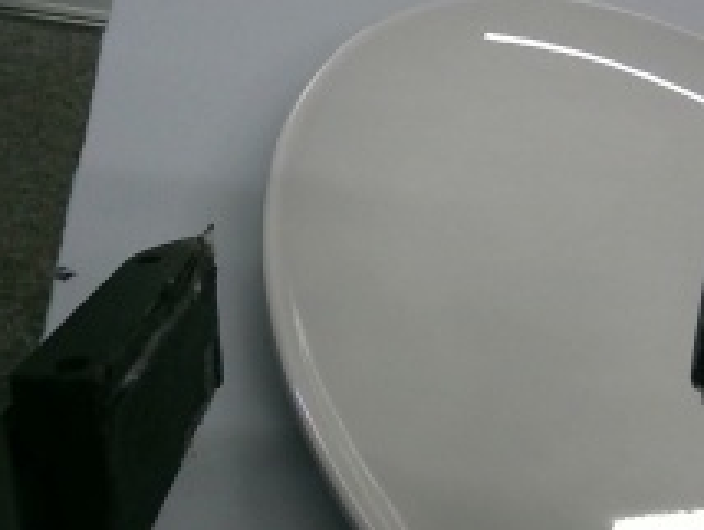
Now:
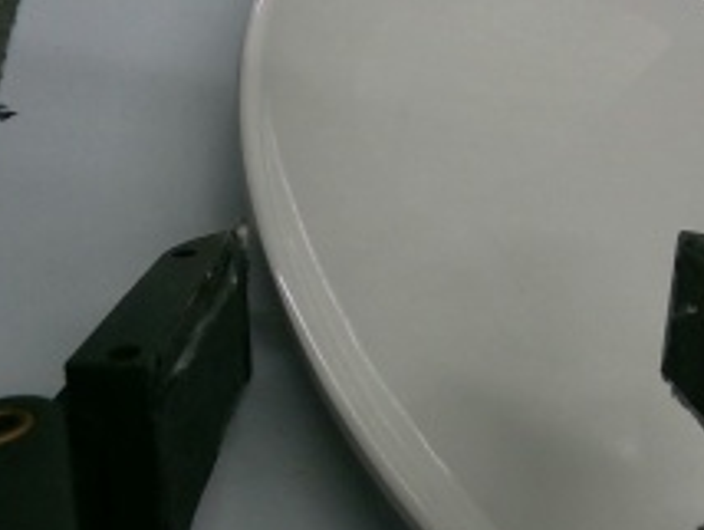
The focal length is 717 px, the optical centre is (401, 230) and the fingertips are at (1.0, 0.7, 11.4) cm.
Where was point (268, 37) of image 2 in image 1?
[293, 153]
